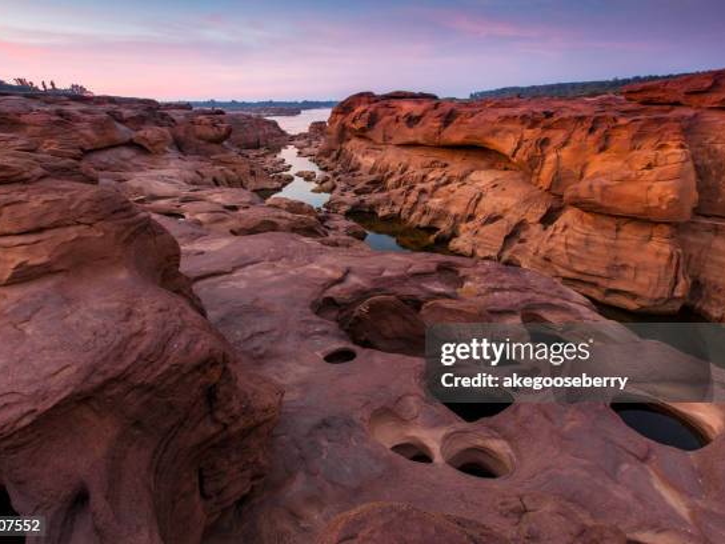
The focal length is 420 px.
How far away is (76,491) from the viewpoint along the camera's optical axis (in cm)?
309

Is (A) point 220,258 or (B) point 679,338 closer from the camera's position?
(A) point 220,258

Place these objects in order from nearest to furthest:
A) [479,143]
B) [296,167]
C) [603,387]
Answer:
1. [603,387]
2. [479,143]
3. [296,167]

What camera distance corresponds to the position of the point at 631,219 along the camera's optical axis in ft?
46.9

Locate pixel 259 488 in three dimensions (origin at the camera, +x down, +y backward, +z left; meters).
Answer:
(2.51, -4.83, 1.20)

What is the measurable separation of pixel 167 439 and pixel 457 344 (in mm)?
5599

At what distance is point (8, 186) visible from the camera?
4.39 metres

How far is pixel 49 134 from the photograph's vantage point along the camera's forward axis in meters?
20.3

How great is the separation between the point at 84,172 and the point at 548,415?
7622 mm

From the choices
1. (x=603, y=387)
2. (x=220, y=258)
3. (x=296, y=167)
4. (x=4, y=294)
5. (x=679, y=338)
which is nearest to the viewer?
(x=4, y=294)

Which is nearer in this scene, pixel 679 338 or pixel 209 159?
pixel 679 338

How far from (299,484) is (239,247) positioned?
8.03m

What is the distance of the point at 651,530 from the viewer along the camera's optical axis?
460 cm

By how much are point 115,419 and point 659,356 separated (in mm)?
8589

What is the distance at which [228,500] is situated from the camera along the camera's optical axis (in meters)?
4.43

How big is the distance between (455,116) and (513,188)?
7096mm

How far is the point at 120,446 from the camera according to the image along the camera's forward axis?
11.2 feet

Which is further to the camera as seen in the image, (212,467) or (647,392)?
(647,392)

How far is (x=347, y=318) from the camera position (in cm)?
922

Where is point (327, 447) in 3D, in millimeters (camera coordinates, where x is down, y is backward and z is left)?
(2271, -5420, 463)

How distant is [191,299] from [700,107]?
18240 mm

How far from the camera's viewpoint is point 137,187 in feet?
60.4

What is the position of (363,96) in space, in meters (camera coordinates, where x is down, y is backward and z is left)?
(-16.42, -39.20, -0.02)
